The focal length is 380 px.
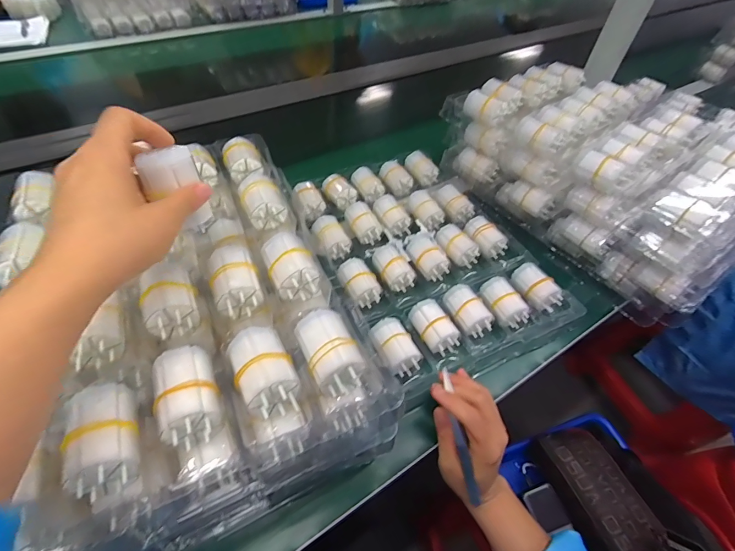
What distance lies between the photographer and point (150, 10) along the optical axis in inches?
43.05

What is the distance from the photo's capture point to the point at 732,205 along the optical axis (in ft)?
1.50

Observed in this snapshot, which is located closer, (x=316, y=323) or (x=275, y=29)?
(x=316, y=323)

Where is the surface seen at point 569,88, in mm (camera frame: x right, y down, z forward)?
(356, -330, 662)

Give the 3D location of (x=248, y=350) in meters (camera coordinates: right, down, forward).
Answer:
(-0.086, 0.054, 0.271)

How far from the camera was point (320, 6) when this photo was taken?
4.261 ft

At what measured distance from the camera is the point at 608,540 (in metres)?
0.50

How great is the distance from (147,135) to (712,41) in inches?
57.07

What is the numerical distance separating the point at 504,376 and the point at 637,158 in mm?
333

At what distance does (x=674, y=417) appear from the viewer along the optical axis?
1106 millimetres

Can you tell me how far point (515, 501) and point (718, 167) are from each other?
0.47 m

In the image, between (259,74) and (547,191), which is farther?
(259,74)

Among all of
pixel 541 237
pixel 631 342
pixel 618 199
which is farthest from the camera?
pixel 631 342

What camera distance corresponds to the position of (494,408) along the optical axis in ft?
1.23

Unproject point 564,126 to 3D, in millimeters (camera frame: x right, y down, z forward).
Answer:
(276, -209, 526)

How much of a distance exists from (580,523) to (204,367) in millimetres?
560

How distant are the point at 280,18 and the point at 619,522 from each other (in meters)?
1.52

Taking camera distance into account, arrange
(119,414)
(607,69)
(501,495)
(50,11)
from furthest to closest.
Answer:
(50,11), (607,69), (501,495), (119,414)

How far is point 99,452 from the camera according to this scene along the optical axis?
0.717 ft

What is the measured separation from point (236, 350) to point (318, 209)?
0.34 m

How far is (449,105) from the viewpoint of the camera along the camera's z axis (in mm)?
600

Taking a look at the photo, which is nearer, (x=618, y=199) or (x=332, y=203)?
(x=618, y=199)

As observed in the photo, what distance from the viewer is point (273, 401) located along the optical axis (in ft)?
0.84
